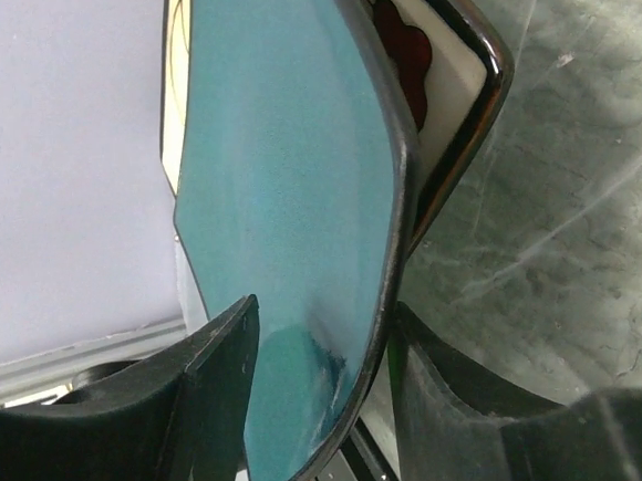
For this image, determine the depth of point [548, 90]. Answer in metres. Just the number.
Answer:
0.13
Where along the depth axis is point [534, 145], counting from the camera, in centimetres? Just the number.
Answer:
13
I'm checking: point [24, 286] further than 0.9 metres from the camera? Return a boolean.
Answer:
False
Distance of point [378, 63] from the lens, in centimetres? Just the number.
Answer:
10
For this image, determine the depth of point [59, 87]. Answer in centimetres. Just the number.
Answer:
42
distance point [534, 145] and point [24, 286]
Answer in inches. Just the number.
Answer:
22
